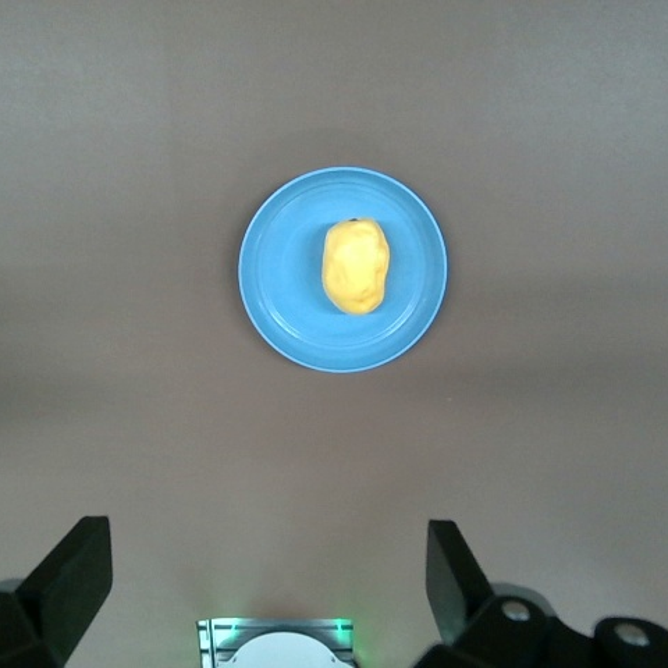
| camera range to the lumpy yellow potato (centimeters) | 47.1 |
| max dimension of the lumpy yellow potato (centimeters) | 8.6 |
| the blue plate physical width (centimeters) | 19.6 |
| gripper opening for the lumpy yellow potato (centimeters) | 5.7 |
